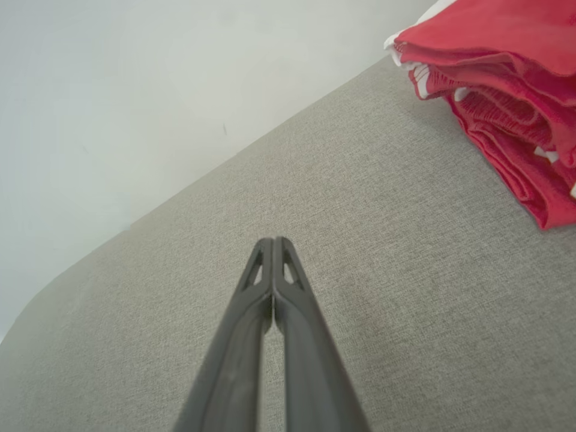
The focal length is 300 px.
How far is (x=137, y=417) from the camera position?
0.21 m

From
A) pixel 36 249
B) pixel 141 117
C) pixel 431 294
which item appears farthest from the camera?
pixel 36 249

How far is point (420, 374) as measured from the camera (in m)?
0.14

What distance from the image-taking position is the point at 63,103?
0.56m

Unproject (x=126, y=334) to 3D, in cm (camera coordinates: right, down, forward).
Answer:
(-15.8, 11.6, 27.5)

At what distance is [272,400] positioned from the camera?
0.539 feet

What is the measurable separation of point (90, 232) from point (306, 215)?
2.291ft

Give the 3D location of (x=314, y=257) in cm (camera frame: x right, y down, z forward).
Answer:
(1.9, 3.0, 21.3)

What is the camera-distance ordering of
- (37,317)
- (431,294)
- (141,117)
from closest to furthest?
(431,294) → (37,317) → (141,117)

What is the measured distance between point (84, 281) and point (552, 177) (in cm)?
53.3

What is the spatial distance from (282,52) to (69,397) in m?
0.59

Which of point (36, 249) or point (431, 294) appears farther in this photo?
point (36, 249)

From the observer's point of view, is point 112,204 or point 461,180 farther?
point 112,204

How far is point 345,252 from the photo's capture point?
20.1 centimetres

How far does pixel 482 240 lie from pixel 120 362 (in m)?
0.30

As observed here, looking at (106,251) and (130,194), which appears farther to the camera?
(130,194)

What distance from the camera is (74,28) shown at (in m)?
0.49

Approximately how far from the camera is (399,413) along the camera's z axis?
0.432 ft

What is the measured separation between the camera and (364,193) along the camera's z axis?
0.748 feet

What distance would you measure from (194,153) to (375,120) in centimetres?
45.3

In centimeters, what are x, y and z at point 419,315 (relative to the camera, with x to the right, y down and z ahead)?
(7.1, 5.4, 15.4)

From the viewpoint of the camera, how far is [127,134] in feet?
1.97

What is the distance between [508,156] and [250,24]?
1.626 feet
